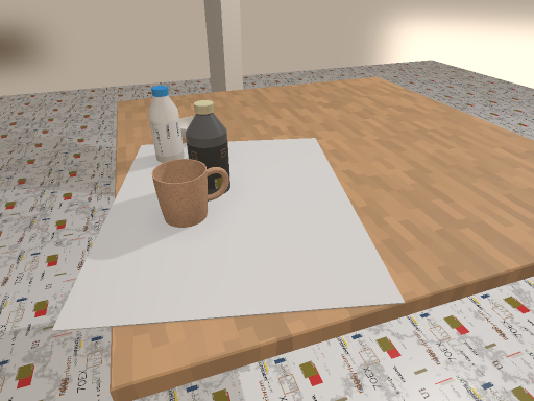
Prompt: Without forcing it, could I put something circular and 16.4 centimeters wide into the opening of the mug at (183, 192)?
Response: no

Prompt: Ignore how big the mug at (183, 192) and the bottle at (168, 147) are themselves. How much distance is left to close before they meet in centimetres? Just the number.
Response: 15.6

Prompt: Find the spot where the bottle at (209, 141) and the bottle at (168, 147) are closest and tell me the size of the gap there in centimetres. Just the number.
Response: 9.8

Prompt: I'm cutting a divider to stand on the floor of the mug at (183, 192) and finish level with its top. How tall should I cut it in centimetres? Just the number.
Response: 7.3

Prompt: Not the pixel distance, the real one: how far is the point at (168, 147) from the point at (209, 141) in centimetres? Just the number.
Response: 17.8

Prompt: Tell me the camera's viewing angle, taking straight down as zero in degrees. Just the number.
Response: 58

